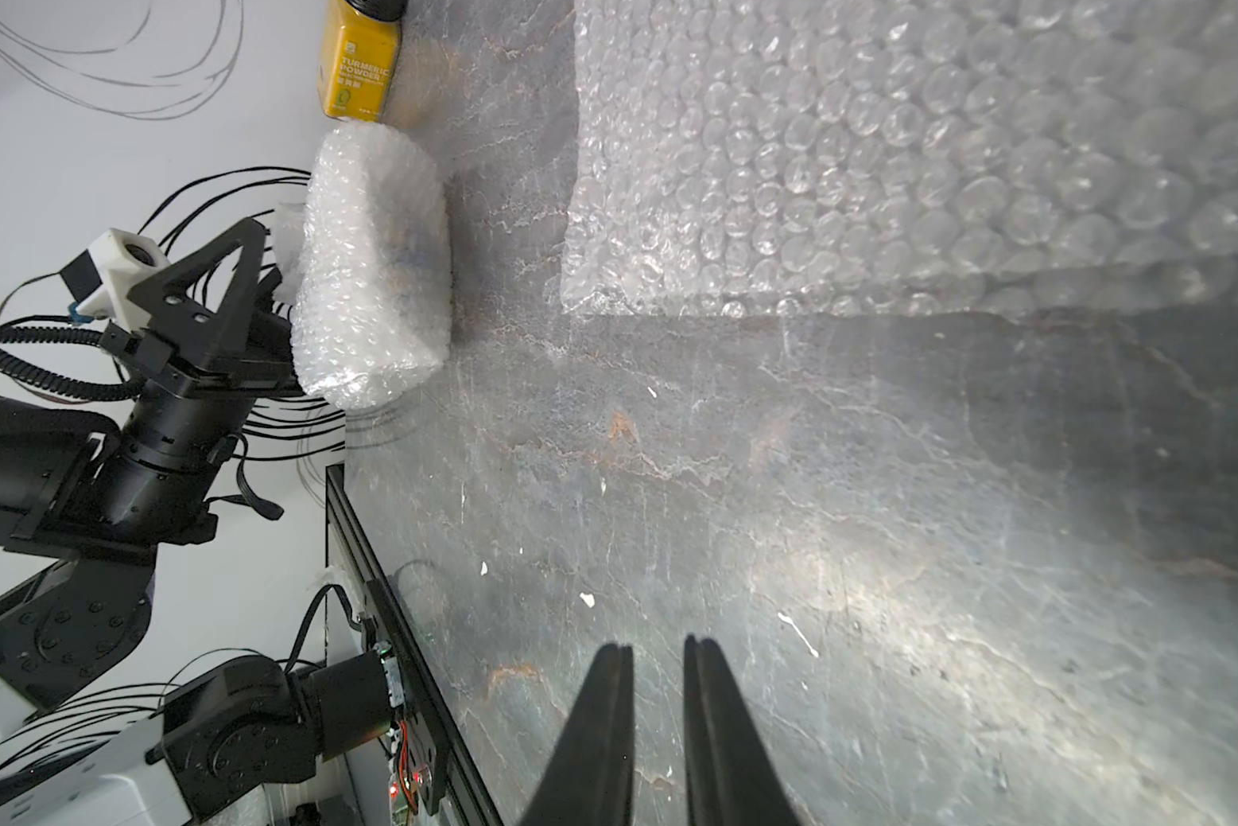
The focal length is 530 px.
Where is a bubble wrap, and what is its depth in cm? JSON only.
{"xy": [371, 299], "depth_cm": 28.2}
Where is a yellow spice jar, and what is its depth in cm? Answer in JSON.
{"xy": [366, 4], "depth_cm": 37.3}
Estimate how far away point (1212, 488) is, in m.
0.094
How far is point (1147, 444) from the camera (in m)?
0.101
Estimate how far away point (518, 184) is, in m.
0.281
